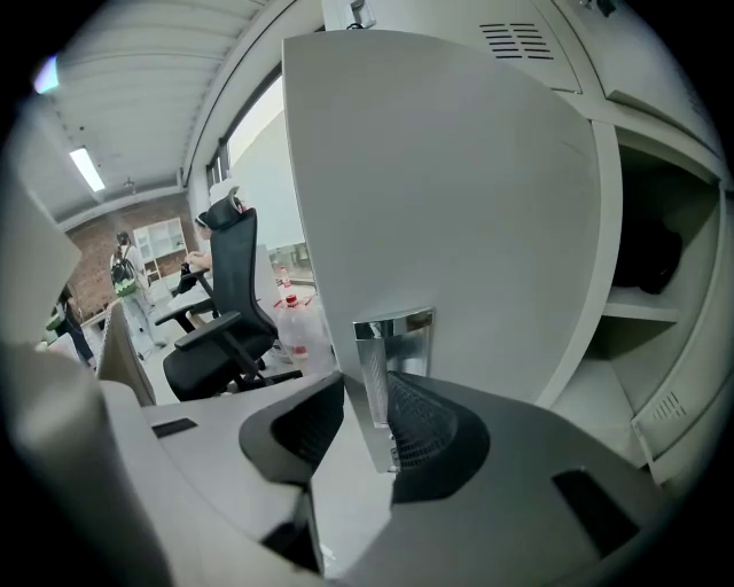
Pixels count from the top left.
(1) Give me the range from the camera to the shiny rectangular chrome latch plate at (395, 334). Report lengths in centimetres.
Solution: 9.4 cm
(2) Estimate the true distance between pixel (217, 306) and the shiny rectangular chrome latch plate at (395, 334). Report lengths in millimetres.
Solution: 1169 mm
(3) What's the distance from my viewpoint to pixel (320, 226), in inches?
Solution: 3.3 in
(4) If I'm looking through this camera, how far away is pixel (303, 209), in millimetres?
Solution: 81 mm
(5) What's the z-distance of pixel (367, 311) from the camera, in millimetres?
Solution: 94 mm
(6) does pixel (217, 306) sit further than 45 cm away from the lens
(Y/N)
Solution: Y
